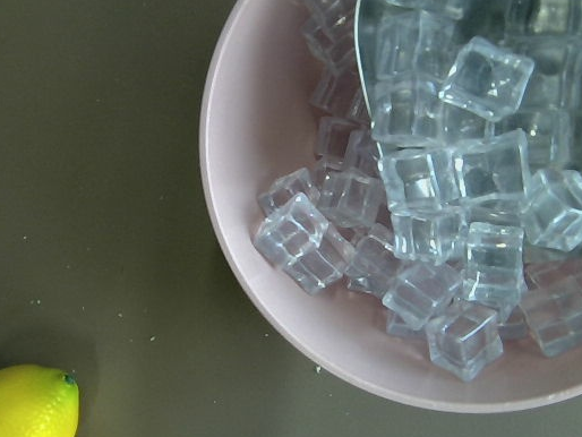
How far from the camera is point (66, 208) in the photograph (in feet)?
1.01

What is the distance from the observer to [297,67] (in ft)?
0.83

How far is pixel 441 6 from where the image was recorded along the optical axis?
198 mm

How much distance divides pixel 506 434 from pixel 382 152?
0.19 meters

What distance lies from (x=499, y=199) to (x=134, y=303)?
212mm

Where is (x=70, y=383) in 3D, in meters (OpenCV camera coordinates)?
(-0.124, 0.093, 0.290)

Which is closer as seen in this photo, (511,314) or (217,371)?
(511,314)

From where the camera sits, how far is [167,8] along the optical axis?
29.4cm

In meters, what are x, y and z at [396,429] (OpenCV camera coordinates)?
(0.060, 0.121, 0.299)

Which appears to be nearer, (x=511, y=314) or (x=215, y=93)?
(x=215, y=93)

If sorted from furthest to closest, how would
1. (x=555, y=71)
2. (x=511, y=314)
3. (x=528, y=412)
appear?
1. (x=528, y=412)
2. (x=511, y=314)
3. (x=555, y=71)

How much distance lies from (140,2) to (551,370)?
275mm

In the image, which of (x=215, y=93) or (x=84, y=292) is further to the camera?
(x=84, y=292)

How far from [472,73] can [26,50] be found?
25.2 centimetres

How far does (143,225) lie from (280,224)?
114 millimetres

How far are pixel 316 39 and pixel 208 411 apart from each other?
21.7cm

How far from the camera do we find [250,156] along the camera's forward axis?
0.24 meters

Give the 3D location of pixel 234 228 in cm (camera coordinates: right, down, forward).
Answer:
(-2.3, 0.4, 21.3)

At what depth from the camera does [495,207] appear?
20.2 cm

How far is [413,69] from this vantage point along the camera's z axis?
0.20 meters

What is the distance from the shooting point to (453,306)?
0.21 m

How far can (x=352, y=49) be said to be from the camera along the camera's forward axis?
0.23m

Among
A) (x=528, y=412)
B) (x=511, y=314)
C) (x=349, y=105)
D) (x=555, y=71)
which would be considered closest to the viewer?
(x=555, y=71)
